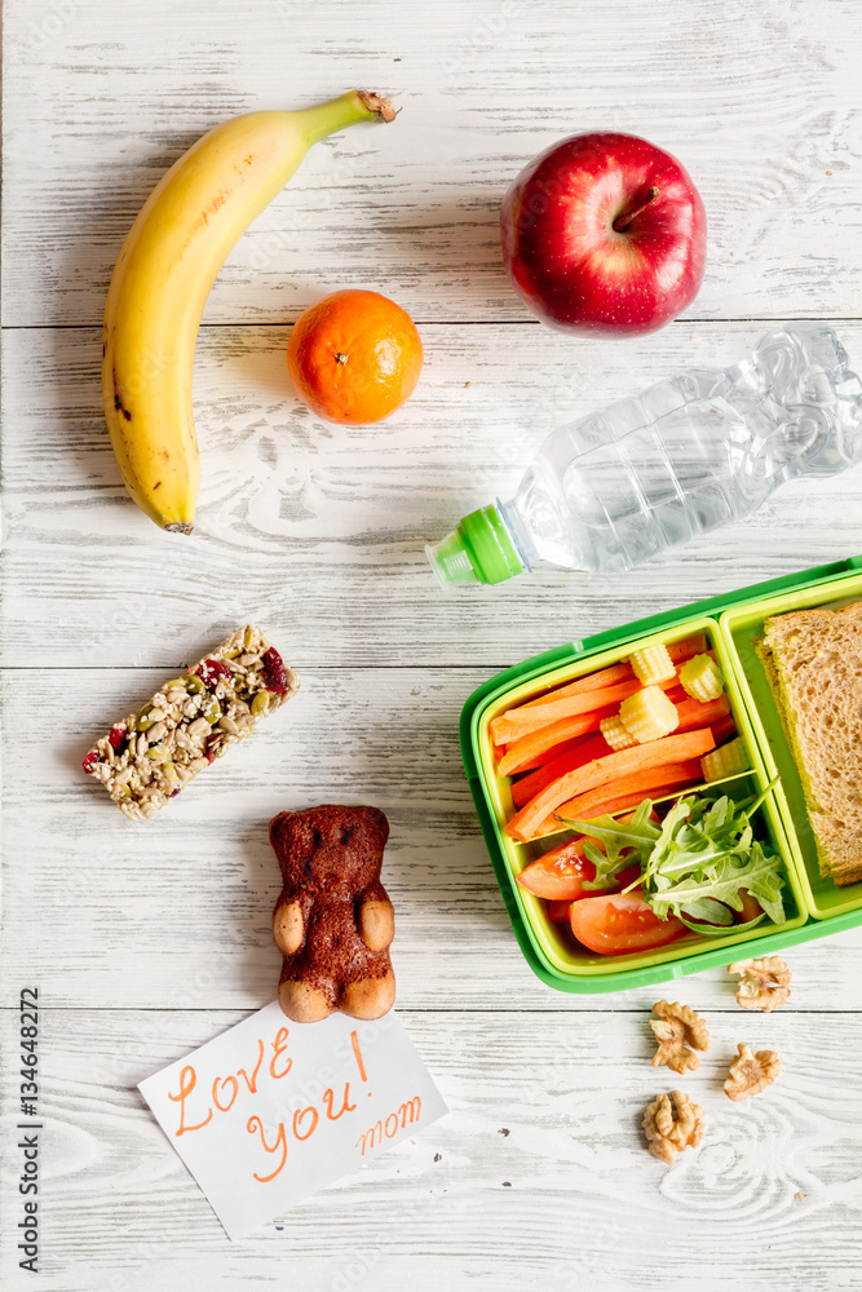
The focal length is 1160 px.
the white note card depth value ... 45cm
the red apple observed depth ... 41cm
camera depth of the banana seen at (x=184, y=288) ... 43cm
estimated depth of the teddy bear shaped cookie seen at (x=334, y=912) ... 44cm
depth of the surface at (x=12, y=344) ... 46cm
